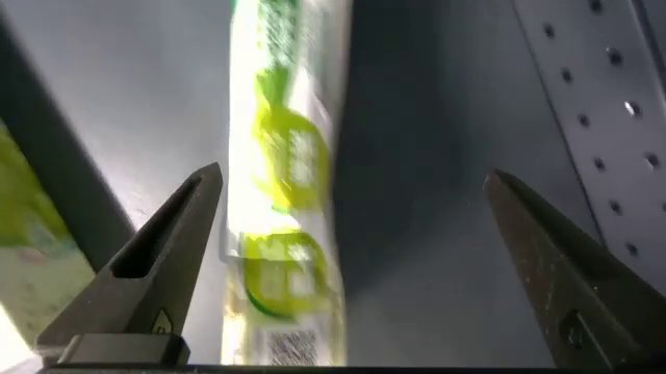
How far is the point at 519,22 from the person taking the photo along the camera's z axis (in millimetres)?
187

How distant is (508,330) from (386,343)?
70 mm

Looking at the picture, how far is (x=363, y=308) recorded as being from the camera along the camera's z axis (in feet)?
0.61

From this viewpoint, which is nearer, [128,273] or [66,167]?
[128,273]

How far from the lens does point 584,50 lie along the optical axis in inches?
6.54

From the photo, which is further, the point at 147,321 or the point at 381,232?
the point at 381,232

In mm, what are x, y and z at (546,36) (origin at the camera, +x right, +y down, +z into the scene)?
(115, -80, 180)

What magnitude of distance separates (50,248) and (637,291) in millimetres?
175

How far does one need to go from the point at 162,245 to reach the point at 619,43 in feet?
0.66

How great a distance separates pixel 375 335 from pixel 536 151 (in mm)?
137

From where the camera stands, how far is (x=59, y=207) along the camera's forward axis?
0.14 meters

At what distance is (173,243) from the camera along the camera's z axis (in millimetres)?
85

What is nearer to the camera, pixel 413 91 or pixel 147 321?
pixel 147 321

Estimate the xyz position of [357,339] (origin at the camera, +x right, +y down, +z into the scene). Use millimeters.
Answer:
(15, 83, 186)

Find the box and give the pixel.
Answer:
(281, 208)

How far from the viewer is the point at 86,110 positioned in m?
0.15

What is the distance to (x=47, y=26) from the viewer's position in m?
0.15

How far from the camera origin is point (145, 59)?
0.15 m
